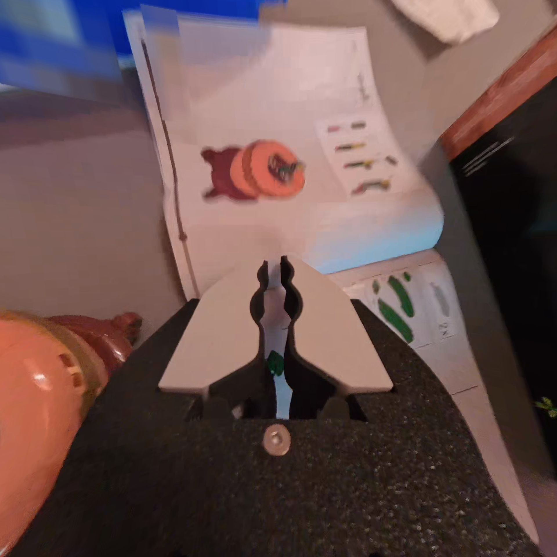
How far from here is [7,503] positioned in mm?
63

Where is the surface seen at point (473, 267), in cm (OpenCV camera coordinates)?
(14.6, -0.8, 17.5)

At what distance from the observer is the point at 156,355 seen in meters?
0.07

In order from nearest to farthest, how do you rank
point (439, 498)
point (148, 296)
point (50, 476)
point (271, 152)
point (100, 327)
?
point (439, 498)
point (50, 476)
point (100, 327)
point (148, 296)
point (271, 152)

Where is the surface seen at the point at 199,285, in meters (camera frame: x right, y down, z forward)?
(-0.050, 0.005, 0.149)

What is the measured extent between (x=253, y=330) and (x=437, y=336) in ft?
0.48

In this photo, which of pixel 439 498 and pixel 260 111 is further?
pixel 260 111

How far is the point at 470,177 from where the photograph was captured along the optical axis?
0.17m

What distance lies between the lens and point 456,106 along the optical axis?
199mm

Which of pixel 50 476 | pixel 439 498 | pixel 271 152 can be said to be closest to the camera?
pixel 439 498

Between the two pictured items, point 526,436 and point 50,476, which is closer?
point 50,476

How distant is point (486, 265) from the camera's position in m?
0.17

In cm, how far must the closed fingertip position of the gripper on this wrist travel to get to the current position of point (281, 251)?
1.8

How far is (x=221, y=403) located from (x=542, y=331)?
201 mm

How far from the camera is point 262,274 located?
0.371 ft

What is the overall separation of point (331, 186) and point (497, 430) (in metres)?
0.20

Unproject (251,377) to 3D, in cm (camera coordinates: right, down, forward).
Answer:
(-0.8, 3.0, 7.0)

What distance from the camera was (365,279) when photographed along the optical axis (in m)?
0.16

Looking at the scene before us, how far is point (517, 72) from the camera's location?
0.14m

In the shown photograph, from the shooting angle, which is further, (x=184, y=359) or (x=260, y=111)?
(x=260, y=111)

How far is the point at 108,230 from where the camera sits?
149 mm

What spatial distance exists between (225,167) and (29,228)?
12.7 cm

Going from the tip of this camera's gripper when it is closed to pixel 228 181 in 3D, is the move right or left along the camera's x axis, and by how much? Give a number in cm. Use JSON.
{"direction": "left", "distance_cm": 3.4}

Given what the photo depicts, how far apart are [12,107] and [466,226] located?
331 millimetres

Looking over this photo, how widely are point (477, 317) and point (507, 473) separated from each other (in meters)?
0.10

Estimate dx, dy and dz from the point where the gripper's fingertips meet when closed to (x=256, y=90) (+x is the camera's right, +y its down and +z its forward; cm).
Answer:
(-1.5, -13.4, 3.6)

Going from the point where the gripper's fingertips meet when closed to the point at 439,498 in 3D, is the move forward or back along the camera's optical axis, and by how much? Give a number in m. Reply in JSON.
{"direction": "back", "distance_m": 0.101}
